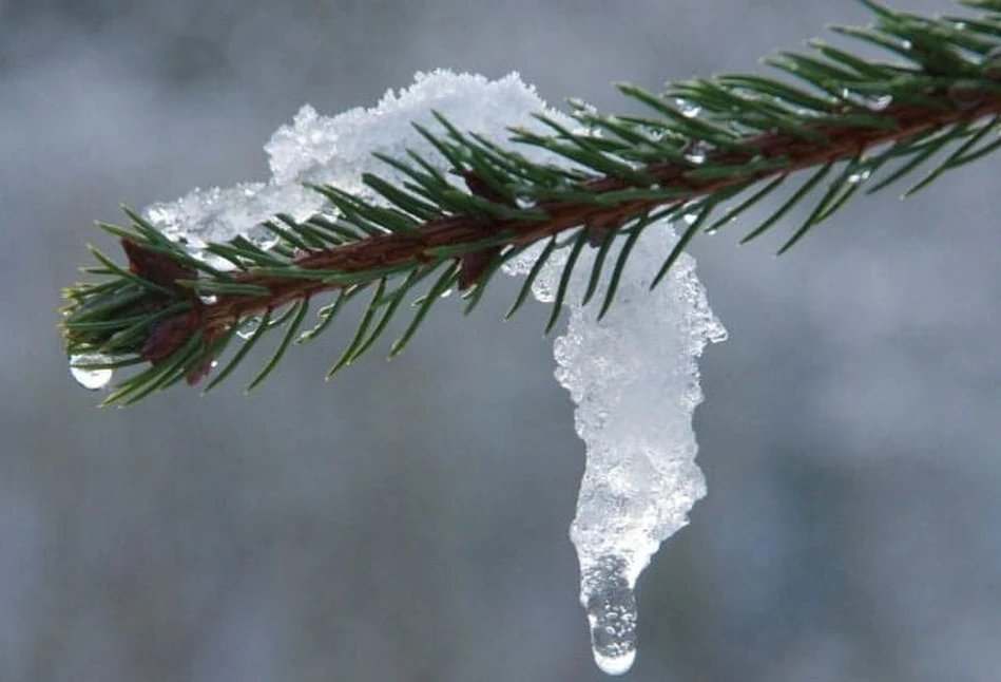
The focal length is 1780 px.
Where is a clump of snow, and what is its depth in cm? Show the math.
Pixel: (350, 155)
Endpoints: (157, 228), (527, 86)
Apparent size = √((527 - 157)² + (228 - 86)²) = 396 px
Physical size ≈ 5.3 cm
Distance from the camera = focal length × physical size / apparent size = 1780 × 5.3 / 396 = 23.8 cm
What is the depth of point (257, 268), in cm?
22.5
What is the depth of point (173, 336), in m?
0.224
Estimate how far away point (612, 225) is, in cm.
21.8
